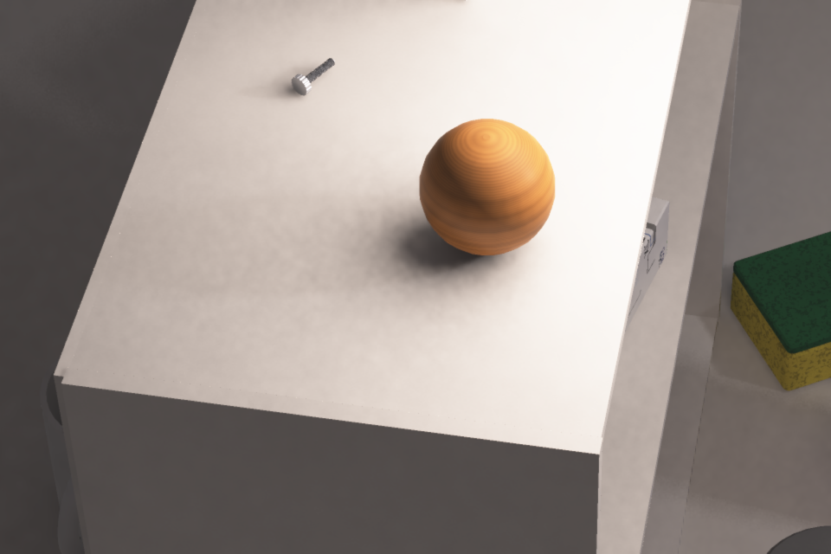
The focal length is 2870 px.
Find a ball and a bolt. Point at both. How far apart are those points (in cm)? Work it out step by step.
Ball: pixel (486, 187), depth ~ 87.8 cm
Bolt: pixel (305, 81), depth ~ 95.8 cm
Difference in the image plane ~ 7.0 cm
Depth difference = 95.8 - 87.8 = 8.0 cm
Distance = sqrt(difference in the image plane**2 + depth difference**2) = sqrt(7.0**2 + 8.0**2) = 10.6 cm
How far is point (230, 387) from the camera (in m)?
0.873
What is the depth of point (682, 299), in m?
1.179
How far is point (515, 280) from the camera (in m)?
0.900
